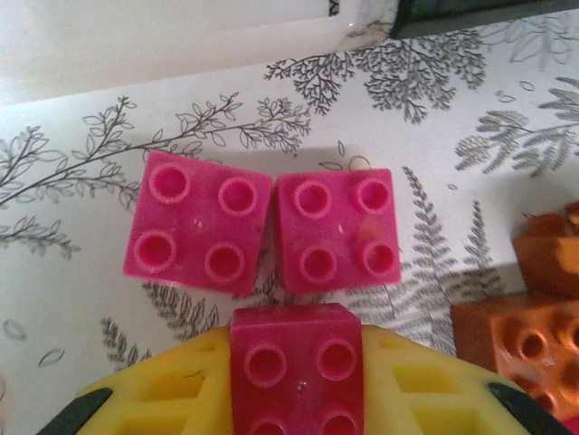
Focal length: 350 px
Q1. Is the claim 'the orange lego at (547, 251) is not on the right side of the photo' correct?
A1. No

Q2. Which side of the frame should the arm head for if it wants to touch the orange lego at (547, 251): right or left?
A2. Right

